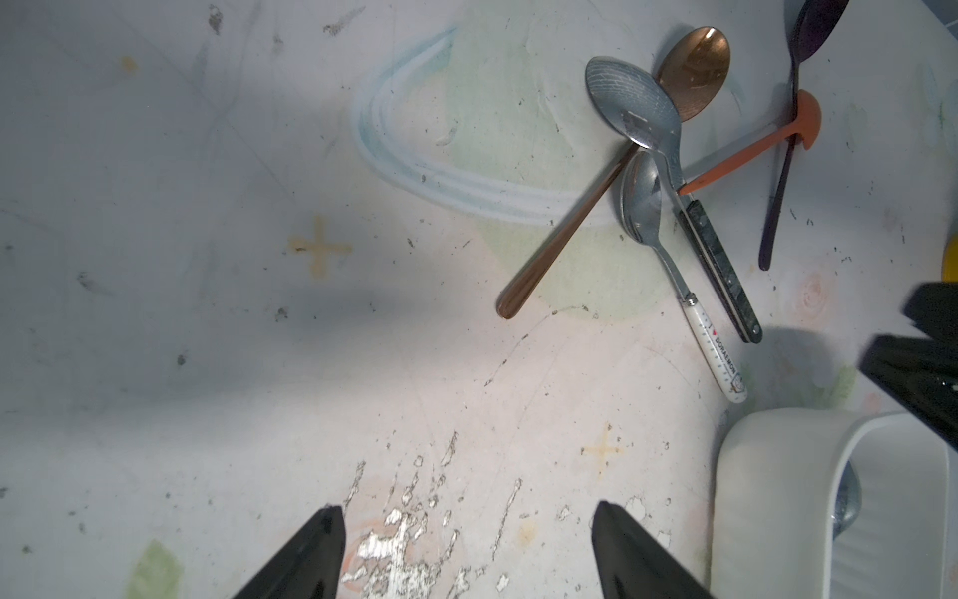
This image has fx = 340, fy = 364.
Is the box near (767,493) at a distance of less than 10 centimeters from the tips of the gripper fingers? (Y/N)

N.

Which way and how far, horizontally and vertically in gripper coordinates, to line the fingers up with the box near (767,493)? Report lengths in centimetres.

Right: 17.6 centimeters and down: 9.2 centimeters.

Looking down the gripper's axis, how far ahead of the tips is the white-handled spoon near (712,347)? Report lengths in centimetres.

12.4 centimeters.

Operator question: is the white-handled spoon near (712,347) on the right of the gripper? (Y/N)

Y.

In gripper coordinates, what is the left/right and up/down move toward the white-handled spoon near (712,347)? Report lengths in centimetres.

Right: 15.8 centimeters and down: 3.1 centimeters.

